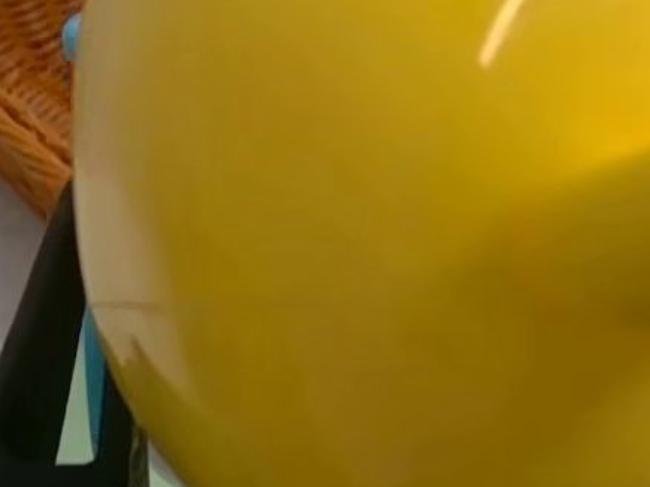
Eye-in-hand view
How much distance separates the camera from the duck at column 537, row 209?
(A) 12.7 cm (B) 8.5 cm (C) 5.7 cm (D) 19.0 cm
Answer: C
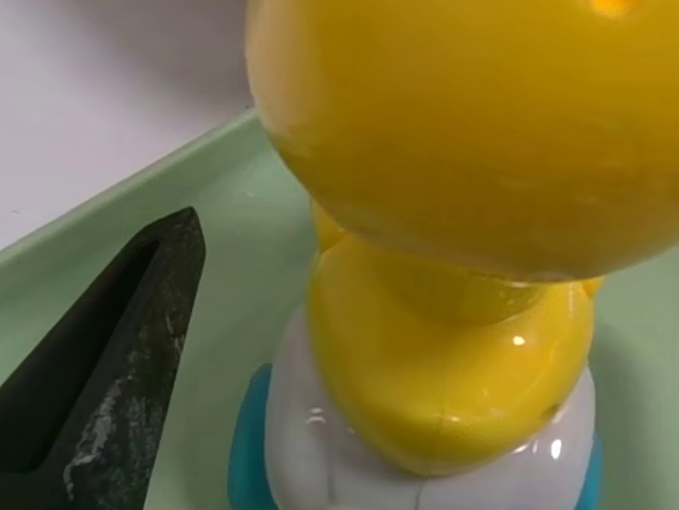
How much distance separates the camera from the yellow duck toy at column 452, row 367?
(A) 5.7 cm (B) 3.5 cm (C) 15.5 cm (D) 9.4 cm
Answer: D
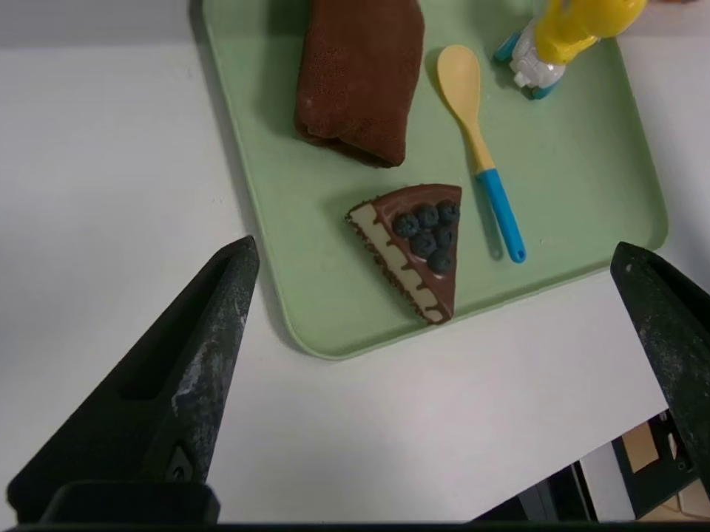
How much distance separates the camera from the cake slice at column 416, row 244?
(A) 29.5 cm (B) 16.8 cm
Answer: A
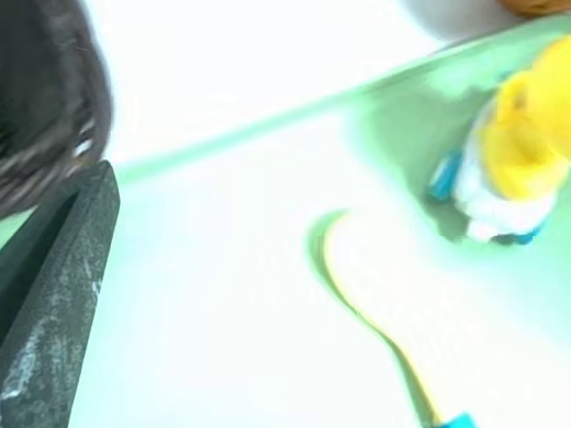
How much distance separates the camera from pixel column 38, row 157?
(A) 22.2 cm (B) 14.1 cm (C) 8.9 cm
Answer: A
